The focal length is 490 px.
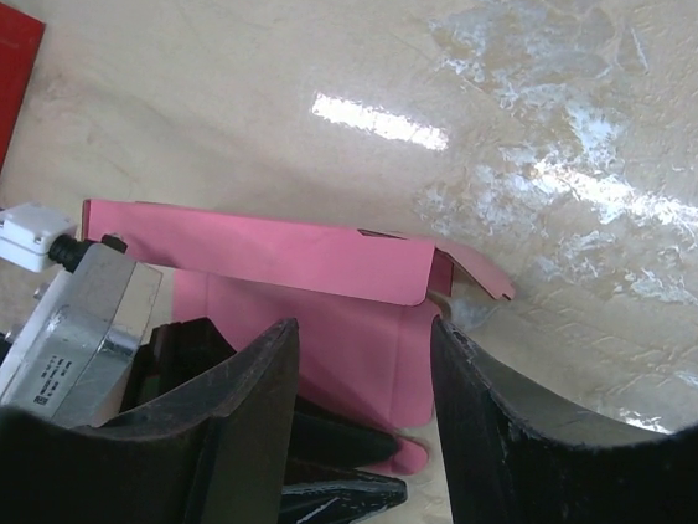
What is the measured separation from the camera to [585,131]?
21.7cm

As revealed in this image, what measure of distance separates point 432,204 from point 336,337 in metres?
0.09

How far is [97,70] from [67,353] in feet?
0.82

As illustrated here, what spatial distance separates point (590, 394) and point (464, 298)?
2.86 inches

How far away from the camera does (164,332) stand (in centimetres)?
21.0

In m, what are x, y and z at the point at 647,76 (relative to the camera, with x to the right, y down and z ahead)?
(0.130, -0.081, 0.207)

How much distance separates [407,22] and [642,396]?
0.690 feet

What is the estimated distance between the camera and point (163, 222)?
195mm

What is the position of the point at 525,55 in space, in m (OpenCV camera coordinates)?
(0.082, -0.096, 0.225)

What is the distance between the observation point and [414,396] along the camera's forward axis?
0.25 metres

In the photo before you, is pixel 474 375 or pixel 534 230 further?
pixel 534 230

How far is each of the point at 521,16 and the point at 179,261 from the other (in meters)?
0.19

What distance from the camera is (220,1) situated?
282 millimetres

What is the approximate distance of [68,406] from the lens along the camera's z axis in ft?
0.45

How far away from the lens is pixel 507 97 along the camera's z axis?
0.750 feet

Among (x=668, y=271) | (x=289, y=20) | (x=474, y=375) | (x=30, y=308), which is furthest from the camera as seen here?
(x=30, y=308)

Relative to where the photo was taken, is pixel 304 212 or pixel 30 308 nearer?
pixel 304 212

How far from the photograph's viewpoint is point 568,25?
0.715 feet

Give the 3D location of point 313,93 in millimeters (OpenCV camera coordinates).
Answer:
(-19, -90, 264)

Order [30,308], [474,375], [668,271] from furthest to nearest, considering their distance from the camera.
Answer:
1. [30,308]
2. [668,271]
3. [474,375]

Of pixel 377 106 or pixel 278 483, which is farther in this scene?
pixel 377 106

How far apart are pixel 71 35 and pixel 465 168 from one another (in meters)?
0.27

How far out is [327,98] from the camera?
10.28 inches
